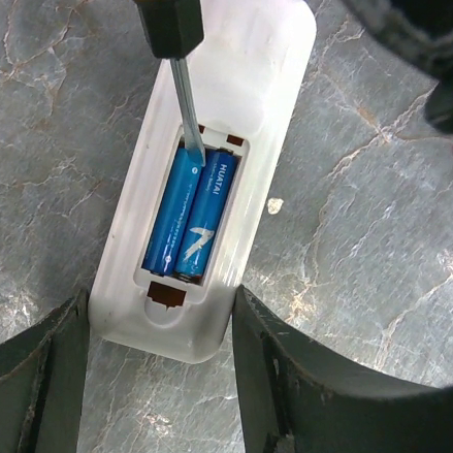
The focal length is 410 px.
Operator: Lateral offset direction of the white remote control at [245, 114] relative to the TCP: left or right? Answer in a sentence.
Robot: For alignment with the white remote control at [245, 114], the direction of travel is right.
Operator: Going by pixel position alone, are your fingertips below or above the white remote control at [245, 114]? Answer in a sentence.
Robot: The fingertips appear below the white remote control at [245, 114] in the image.
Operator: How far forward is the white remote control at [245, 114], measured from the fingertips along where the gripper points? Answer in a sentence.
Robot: The forward distance from the fingertips along the gripper's pointing direction to the white remote control at [245, 114] is 4.2 centimeters.
